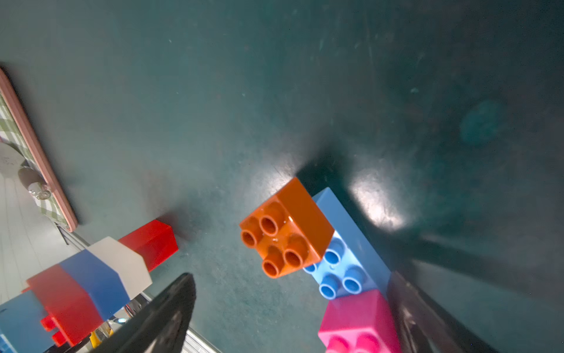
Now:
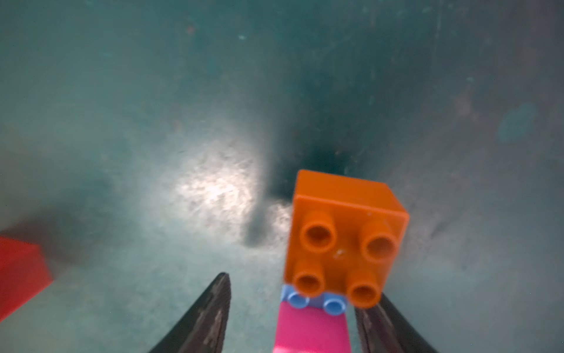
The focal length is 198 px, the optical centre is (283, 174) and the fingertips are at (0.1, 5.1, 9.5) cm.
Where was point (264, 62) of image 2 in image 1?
[258, 106]
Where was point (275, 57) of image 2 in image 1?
[263, 102]
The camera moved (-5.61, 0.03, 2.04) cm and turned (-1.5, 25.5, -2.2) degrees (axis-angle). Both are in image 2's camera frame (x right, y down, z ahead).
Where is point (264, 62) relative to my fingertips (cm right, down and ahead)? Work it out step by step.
In image 1: (258, 106)
Lens distortion: small
Without the rotation = (258, 106) rotated by (1.5, -25.5, 2.2) degrees = (159, 84)
Disparity in x = 159 - 264 = -105 px
Pixels from centre = 159 - 283 = -124 px
Depth = (focal length * move right - pixels from centre * move ahead) / disparity = (198 * (-5.61) - (-124) * 2.04) / (-105) = (-1110.78 - (-252.96)) / (-105) = -857.82 / (-105) = 8.2 cm
Right of the camera: about -0.8 cm
Down from the camera: about -4.3 cm
Offset = (right, down, depth) - fingertips = (-0.8, -4.3, 8.2) - (0.1, 5.1, 9.5) = (-0.9, -9.4, -1.3) cm
Between the fingers? no
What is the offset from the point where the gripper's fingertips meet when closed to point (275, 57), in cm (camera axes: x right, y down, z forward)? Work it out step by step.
In image 1: (263, 102)
Lens distortion: small
Without the rotation = (263, 102) rotated by (1.5, -25.5, 2.2) degrees = (166, 81)
Disparity in x = 166 - 275 = -109 px
Pixels from centre = 166 - 283 = -117 px
Depth = (focal length * move right - pixels from centre * move ahead) / disparity = (198 * (-5.61) - (-117) * 2.04) / (-109) = (-1110.78 - (-238.68)) / (-109) = -872.1 / (-109) = 8.0 cm
Right of the camera: about -0.4 cm
Down from the camera: about -4.4 cm
Offset = (right, down, depth) - fingertips = (-0.4, -4.4, 8.0) - (0.1, 5.1, 9.5) = (-0.5, -9.5, -1.5) cm
Between the fingers? no
